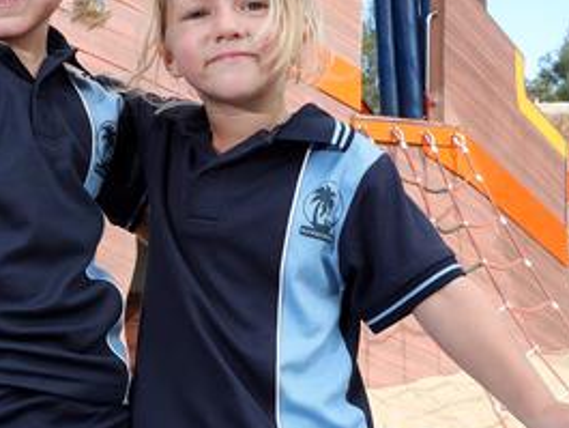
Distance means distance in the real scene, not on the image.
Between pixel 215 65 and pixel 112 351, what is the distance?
339mm

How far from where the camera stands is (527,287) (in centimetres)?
620

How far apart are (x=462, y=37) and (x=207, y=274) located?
5.07m

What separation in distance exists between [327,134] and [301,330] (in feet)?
0.71

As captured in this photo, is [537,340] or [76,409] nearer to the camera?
[76,409]

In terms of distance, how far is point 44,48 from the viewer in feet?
3.96

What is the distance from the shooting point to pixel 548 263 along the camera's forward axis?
6.46m

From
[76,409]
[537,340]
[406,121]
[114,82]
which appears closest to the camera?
[76,409]

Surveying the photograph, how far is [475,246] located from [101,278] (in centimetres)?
405

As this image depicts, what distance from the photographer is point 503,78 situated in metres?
6.48

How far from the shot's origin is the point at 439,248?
3.76ft

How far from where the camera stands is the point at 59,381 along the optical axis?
1.01 m

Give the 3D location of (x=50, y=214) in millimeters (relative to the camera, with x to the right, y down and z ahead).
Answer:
(-250, 1, 1075)

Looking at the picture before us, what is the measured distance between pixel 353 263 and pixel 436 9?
187 inches

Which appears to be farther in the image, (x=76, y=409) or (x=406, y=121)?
(x=406, y=121)

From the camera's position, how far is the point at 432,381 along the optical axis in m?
5.21

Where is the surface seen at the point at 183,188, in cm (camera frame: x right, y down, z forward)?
(-11, -3, 116)

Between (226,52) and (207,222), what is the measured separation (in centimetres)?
19

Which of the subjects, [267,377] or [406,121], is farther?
[406,121]

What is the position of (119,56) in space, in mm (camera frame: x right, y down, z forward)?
(-717, -682, 4378)

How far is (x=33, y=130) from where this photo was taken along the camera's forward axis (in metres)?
1.12

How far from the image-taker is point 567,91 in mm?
41059

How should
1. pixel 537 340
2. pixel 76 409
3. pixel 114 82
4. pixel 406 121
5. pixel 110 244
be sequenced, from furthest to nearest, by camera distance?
pixel 537 340
pixel 406 121
pixel 110 244
pixel 114 82
pixel 76 409
